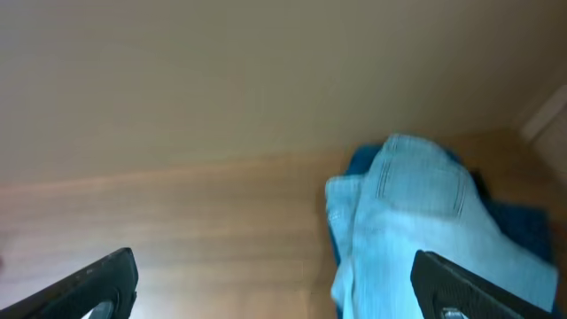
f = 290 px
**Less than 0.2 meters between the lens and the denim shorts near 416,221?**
No.

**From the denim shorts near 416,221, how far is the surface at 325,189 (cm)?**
17.7 centimeters.

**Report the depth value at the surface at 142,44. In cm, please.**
42.8 centimeters.

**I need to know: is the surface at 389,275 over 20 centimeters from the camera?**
Yes.

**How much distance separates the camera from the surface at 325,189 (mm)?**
546 millimeters.

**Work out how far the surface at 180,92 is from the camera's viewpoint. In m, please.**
0.500 meters.

